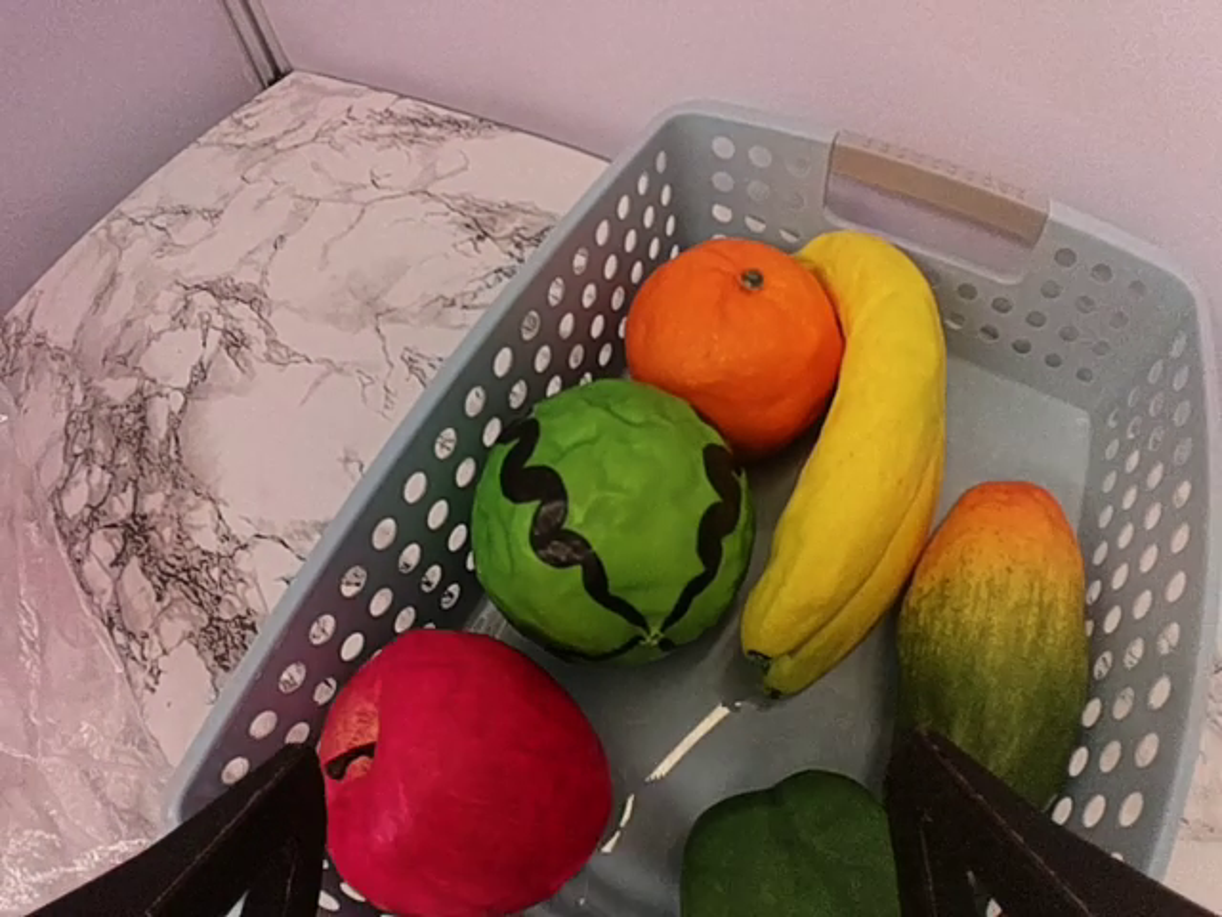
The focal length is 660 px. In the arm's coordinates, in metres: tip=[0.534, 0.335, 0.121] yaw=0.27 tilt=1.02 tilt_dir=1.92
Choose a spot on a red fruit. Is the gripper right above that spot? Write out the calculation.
Red fruit: pixel (468, 778)
Where the gripper would land: (643, 804)
Gap right in the image ≈ -0.031 m
Gap up in the image ≈ 0.003 m
Image right, in the arm's axes = (cos(yaw), sin(yaw)) = (cos(0.27), sin(0.27)) = (0.964, 0.267)
Image up, in the arm's axes = (-sin(yaw), cos(yaw)) = (-0.267, 0.964)
Move = gap right × image right + gap up × image up = -0.031 × (0.964, 0.267) + 0.003 × (-0.267, 0.964) = (-0.031, -0.005) m
Target = tip + move = (0.534, 0.335) + (-0.031, -0.005) = (0.503, 0.330) m
Distance to move = √((-0.031)² + (-0.005)²) = 0.031 m
Lined up (within 0.02 m)? 0.031 ≥ 0.02, so no
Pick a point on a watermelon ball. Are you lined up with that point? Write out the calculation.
Watermelon ball: pixel (613, 524)
Where the gripper would land: (643, 804)
Gap right in the image ≈ 0.001 m
Gap up in the image ≈ 0.060 m
Image right, in the arm's axes = (cos(yaw), sin(yaw)) = (cos(0.27), sin(0.27)) = (0.964, 0.267)
Image up, in the arm's axes = (-sin(yaw), cos(yaw)) = (-0.267, 0.964)
Move = gap right × image right + gap up × image up = 0.001 × (0.964, 0.267) + 0.060 × (-0.267, 0.964) = (-0.015, 0.058) m
Target = tip + move = (0.534, 0.335) + (-0.015, 0.058) = (0.519, 0.393) m
Distance to move = √((-0.015)² + 0.058²) = 0.060 m
Lined up (within 0.02 m)? 0.060 ≥ 0.02, so no
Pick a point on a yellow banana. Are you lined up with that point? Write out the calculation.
Yellow banana: pixel (863, 478)
Where the gripper would land: (643, 804)
Gap right in the image ≈ 0.065 m
Gap up in the image ≈ 0.073 m
Image right, in the arm's axes = (cos(yaw), sin(yaw)) = (cos(0.27), sin(0.27)) = (0.964, 0.267)
Image up, in the arm's axes = (-sin(yaw), cos(yaw)) = (-0.267, 0.964)
Move = gap right × image right + gap up × image up = 0.065 × (0.964, 0.267) + 0.073 × (-0.267, 0.964) = (0.043, 0.088) m
Target = tip + move = (0.534, 0.335) + (0.043, 0.088) = (0.577, 0.423) m
Distance to move = √(0.043² + 0.088²) = 0.098 m
Lined up (within 0.02 m)? 0.098 ≥ 0.02, so no
